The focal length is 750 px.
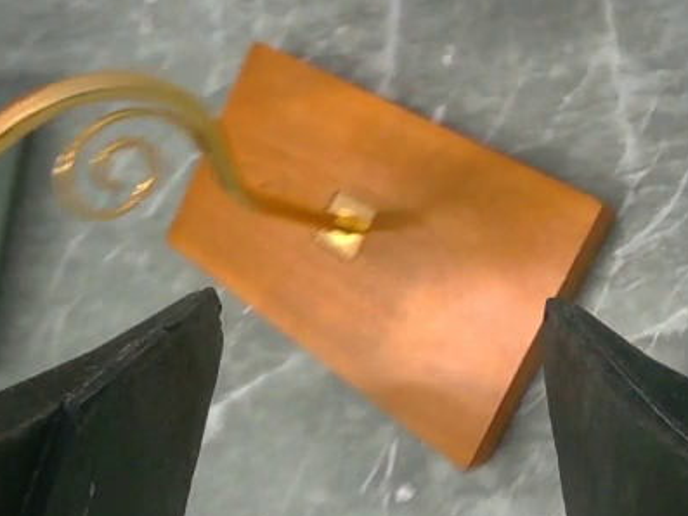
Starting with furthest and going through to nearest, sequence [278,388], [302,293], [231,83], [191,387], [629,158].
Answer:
[231,83], [278,388], [302,293], [629,158], [191,387]

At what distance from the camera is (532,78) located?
0.321 m

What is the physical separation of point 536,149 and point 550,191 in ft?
0.110

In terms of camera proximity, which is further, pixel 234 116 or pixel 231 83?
pixel 231 83

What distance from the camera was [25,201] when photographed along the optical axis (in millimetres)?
540

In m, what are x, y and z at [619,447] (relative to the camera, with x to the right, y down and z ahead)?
(0.034, 0.023, 0.092)

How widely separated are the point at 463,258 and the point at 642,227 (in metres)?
0.072

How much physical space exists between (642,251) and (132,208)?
0.305 meters

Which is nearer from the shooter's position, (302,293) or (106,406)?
(106,406)

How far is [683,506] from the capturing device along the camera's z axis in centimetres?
7.1

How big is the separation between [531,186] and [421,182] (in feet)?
0.167

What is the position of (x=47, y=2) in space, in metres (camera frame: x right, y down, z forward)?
(-0.214, -0.186, 0.555)

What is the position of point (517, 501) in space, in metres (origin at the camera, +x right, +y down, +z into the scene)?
(0.071, 0.099, 0.306)

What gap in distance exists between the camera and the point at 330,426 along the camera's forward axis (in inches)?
14.39

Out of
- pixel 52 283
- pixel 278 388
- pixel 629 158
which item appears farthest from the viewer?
pixel 52 283

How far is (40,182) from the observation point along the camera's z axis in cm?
53.2

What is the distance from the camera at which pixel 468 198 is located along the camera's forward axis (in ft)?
1.023

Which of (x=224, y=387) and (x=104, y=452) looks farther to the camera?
(x=224, y=387)

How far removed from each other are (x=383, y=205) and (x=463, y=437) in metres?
0.106

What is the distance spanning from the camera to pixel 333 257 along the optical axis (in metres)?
0.350

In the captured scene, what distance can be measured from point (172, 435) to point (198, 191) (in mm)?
294

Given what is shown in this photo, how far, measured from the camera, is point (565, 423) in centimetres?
12.5

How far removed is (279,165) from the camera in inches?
14.73
